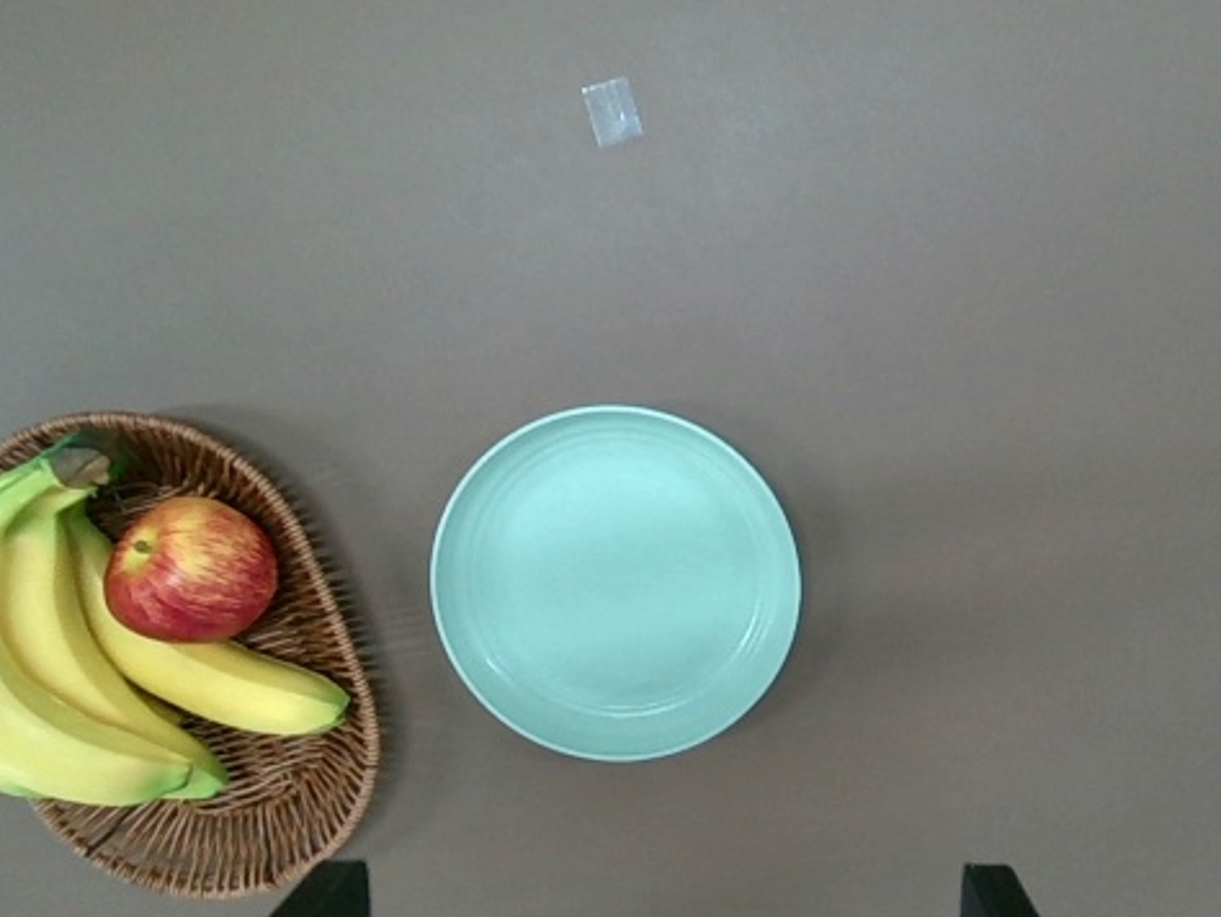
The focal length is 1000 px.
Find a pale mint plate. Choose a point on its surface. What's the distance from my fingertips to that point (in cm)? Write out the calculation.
Where the fingertips would meet: pixel (669, 885), depth: about 16.4 cm
Pale mint plate: pixel (619, 583), depth: about 55.5 cm
Ahead = object depth - fingertip depth = 55.5 - 16.4 = 39.1 cm
Right of the fingertips: about -5.2 cm
Down from the fingertips: about -2.1 cm
Total distance = sqrt(ahead^2 + right^2 + down^2) = sqrt(39.1^2 + (-5.2)^2 + (-2.1)^2) = 39.5 cm
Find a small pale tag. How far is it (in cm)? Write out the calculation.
Pixel: (614, 112)
Edge pixels: (603, 80), (620, 142)
Size in the image = sqrt((620 - 603)^2 + (142 - 80)^2) = 64 px
Physical size: about 3.2 cm
Depth = focal length * physical size / size in the image = 1000 * 3.2 / 64 = 50.0 cm
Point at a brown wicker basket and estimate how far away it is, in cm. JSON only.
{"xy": [289, 817], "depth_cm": 56.9}
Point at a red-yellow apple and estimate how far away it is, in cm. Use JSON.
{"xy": [191, 567], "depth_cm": 47.9}
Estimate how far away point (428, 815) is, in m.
0.588
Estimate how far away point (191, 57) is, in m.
0.502
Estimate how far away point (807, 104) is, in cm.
50.9
